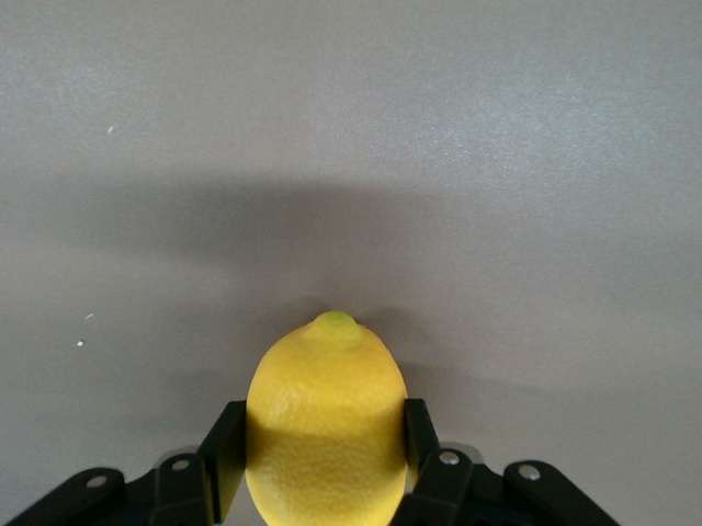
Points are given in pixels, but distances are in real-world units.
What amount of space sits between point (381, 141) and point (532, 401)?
0.13 metres

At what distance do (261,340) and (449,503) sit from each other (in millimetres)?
118

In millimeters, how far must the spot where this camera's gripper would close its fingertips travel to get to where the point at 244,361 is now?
50

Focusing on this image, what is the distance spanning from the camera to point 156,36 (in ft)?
0.54

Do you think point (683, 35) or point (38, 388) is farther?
point (38, 388)

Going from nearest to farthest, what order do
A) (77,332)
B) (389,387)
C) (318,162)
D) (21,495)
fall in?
(389,387)
(318,162)
(77,332)
(21,495)

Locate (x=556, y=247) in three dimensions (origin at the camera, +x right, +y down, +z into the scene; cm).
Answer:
(8.1, -0.7, 16.8)

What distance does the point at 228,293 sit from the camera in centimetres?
18.5

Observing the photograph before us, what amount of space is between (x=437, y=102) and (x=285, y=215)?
0.07 m

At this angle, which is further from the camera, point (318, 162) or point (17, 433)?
point (17, 433)

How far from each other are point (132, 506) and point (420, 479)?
0.234ft

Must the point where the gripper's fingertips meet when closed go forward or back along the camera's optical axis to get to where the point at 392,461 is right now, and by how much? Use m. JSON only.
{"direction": "back", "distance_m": 0.027}

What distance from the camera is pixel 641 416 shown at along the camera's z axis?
179 mm

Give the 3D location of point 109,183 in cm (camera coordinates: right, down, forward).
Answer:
(-10.5, -3.5, 18.0)

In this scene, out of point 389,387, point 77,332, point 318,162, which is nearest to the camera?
point 389,387

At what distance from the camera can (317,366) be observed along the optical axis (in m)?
0.14

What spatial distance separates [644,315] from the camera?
0.559 feet

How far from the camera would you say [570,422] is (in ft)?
0.60

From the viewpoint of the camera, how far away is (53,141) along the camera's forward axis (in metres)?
0.18

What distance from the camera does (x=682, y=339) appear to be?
17.1cm

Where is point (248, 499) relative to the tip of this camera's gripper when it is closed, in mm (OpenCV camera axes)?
(-40, 54, 40)

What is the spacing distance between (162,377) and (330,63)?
15.7 centimetres

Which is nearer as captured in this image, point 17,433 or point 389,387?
point 389,387

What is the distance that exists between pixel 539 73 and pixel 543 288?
83 mm

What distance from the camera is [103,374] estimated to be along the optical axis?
0.20 m

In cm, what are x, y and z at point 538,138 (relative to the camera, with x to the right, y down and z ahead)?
(7.0, -4.8, 16.1)

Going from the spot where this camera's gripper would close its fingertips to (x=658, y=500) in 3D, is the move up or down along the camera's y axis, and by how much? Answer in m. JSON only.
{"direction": "down", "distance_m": 0.045}
